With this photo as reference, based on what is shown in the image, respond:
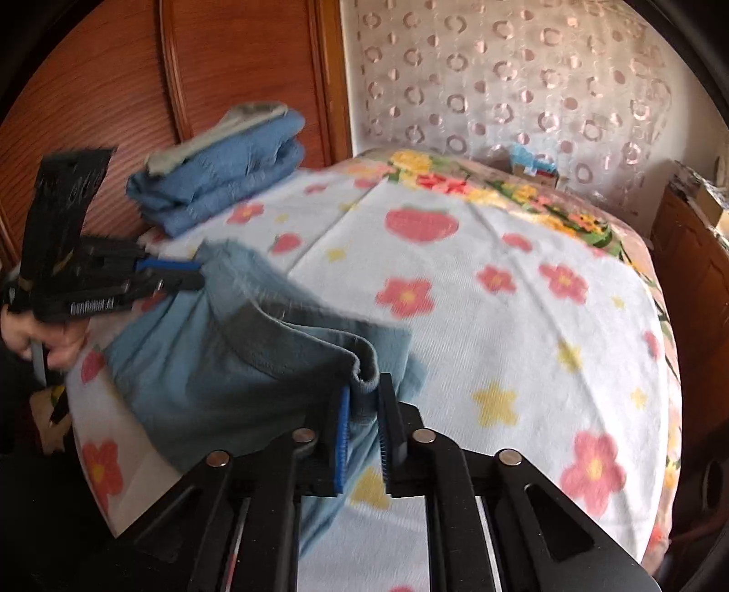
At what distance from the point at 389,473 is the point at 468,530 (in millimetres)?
31

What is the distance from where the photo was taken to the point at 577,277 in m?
0.235

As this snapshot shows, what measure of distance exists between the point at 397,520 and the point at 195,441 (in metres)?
0.125

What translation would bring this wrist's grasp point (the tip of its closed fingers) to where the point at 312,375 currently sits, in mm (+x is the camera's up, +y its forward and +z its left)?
(0, 16, 29)

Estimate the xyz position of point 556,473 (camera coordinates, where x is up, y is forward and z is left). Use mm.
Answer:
(-99, 119, -113)

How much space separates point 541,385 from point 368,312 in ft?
0.458

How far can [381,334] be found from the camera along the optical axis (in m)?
0.164

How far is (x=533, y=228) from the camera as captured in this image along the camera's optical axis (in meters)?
0.298

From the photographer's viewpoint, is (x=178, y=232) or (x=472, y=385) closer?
(x=472, y=385)

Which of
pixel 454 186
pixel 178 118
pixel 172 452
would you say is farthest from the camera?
pixel 454 186

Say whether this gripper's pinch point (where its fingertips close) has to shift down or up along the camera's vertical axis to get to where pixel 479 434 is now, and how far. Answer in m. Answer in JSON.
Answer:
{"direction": "down", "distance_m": 0.038}

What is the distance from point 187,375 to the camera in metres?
0.160

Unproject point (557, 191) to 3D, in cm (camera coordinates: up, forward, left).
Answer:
(57.2, 109.3, -95.1)

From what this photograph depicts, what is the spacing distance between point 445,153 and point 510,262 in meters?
2.029

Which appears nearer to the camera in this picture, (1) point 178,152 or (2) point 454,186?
(1) point 178,152

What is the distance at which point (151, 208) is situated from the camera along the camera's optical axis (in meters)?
0.321

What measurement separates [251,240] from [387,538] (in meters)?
0.315

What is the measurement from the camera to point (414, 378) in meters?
0.173

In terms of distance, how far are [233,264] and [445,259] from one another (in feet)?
0.659

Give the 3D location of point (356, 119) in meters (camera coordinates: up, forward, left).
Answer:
(1.596, 2.055, 0.081)

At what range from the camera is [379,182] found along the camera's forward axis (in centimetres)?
39.9

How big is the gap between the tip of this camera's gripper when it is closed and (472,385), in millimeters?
80

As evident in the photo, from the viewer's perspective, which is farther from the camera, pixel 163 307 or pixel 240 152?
pixel 240 152

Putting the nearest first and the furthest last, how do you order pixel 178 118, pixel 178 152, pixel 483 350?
pixel 483 350 → pixel 178 152 → pixel 178 118

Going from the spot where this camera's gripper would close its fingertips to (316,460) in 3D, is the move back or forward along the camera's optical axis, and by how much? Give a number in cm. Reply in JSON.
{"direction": "back", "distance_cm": 5.7}

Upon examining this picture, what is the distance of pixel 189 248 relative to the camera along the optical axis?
1.045 feet

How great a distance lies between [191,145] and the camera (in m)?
0.306
